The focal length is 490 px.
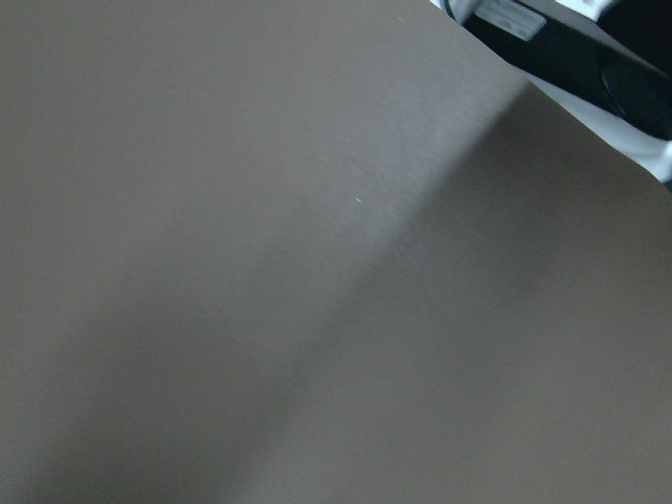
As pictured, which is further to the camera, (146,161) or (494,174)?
(494,174)

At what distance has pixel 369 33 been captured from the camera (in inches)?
12.14

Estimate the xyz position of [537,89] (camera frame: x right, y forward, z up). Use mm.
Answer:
(131, 318, 106)

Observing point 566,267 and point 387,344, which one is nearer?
point 387,344

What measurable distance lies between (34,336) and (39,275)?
3.2cm

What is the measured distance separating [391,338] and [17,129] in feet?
0.784

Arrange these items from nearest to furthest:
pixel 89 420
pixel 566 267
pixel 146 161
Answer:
pixel 89 420
pixel 146 161
pixel 566 267

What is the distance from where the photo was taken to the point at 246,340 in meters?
0.267

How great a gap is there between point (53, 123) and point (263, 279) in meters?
0.146

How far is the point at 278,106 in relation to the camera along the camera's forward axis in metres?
0.292

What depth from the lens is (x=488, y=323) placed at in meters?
0.289

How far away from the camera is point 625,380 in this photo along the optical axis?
0.296 meters

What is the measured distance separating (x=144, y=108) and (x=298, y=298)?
0.463 feet

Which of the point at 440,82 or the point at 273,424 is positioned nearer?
the point at 273,424

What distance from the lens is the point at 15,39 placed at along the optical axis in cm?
27.5

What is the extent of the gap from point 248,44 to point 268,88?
0.031 m

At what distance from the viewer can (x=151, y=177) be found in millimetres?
274

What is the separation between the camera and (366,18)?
31.0 centimetres

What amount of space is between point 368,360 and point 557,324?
0.391 ft

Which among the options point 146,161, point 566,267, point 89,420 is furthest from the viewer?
point 566,267

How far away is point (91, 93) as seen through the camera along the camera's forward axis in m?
0.277

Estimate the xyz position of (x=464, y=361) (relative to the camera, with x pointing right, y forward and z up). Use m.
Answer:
(0.074, 0.283, -0.065)

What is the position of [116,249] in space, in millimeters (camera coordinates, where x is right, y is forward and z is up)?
(-121, 265, 1)
